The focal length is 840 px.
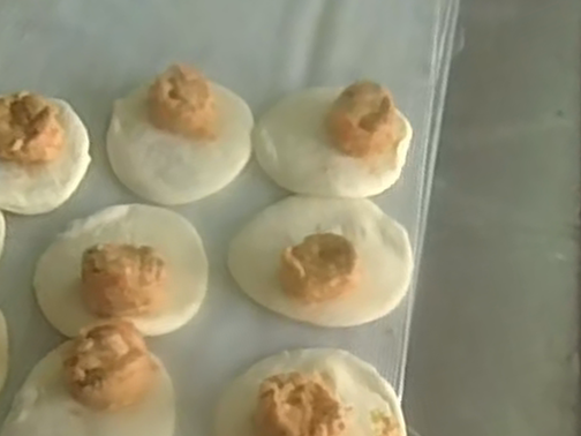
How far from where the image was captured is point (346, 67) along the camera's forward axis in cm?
53.3

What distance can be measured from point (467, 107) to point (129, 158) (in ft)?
0.932

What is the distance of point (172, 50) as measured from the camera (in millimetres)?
533

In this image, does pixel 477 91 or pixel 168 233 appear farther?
pixel 477 91

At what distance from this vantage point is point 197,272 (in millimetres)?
450

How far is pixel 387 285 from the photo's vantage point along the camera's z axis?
450 millimetres

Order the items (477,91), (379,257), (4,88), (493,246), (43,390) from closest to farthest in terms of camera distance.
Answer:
(43,390) → (379,257) → (4,88) → (493,246) → (477,91)

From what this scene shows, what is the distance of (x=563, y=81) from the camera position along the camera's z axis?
2.142 ft

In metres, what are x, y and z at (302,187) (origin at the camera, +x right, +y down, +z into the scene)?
(0.007, -0.017, 0.480)

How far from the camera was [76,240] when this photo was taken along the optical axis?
0.454 metres

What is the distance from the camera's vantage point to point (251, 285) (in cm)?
44.7

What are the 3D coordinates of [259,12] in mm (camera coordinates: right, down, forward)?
(-20, -133, 559)

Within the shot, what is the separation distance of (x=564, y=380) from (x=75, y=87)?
357 millimetres

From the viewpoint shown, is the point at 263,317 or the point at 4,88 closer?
the point at 263,317

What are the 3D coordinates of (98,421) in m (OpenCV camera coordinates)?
(-0.091, 0.097, 0.398)

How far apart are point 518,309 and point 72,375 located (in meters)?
0.305

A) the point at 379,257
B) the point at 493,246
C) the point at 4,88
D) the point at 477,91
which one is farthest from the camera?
the point at 477,91

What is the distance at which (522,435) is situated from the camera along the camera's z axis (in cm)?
51.5

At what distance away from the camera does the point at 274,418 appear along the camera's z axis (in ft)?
1.246

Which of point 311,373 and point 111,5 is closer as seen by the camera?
point 311,373

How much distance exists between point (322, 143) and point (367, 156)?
0.027 metres

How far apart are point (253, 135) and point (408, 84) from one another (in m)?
0.107

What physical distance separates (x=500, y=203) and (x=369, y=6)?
167 millimetres
